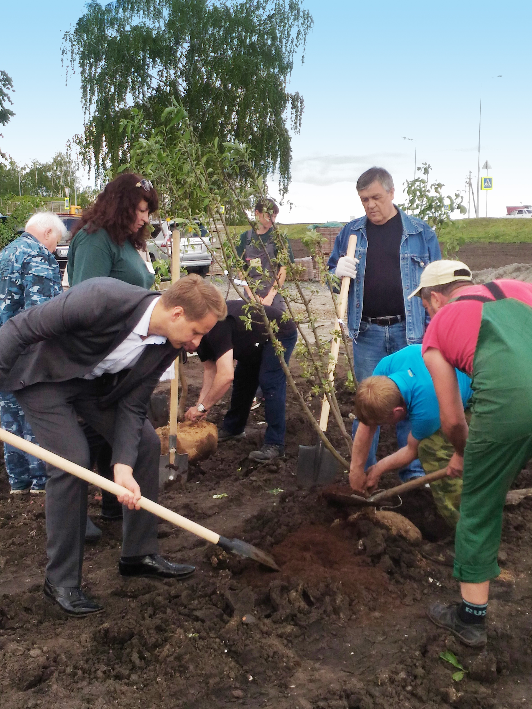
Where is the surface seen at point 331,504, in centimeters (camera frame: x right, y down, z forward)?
(38, 87, 381)

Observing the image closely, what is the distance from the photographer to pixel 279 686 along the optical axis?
245 centimetres

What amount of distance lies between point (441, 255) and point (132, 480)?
2462 millimetres

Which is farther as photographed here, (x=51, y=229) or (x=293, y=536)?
(x=51, y=229)

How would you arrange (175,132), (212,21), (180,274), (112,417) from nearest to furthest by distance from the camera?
(112,417) < (175,132) < (180,274) < (212,21)

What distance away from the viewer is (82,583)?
3203 mm

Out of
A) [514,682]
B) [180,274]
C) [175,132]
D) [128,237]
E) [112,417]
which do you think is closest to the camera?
[514,682]

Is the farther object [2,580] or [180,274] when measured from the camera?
[180,274]

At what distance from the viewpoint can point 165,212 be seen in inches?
187

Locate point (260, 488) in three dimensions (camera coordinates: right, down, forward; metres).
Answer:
(-0.04, 0.90, 4.41)

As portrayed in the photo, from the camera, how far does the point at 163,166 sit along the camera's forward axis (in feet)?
14.7

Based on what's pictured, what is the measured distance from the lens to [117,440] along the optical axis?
2.89 metres

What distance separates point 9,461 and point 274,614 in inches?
90.2

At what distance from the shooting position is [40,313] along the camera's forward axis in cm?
270

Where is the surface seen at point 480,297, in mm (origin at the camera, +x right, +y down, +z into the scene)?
(773, -207, 2367)

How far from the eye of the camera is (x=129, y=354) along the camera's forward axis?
286 centimetres

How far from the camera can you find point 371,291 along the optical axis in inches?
161

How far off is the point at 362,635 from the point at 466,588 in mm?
501

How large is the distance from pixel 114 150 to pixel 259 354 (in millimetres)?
19711

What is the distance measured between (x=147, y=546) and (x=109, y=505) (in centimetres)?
81

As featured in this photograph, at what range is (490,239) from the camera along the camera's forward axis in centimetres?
3050

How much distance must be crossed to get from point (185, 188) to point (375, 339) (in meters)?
1.60

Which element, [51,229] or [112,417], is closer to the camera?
[112,417]
